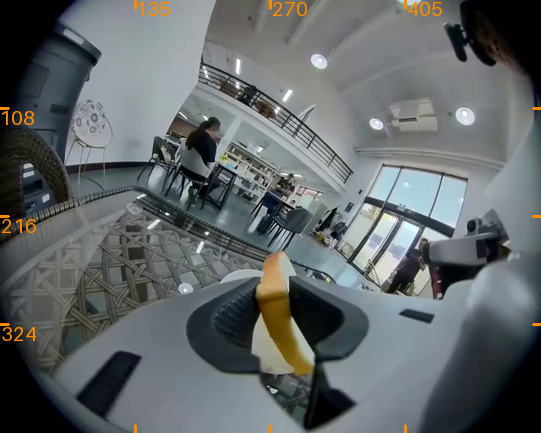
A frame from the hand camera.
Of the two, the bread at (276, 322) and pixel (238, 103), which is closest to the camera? It looks like the bread at (276, 322) is nearer.
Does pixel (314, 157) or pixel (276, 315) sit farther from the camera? Pixel (314, 157) is deeper.
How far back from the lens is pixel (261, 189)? Its depth is about 4.60 m.
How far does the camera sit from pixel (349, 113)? Close to 4.11 m.
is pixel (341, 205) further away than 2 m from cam Yes.
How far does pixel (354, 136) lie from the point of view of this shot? Pixel (354, 136) sits about 4.71 m away.
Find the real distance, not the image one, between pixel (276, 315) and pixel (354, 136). approx 7.07 m
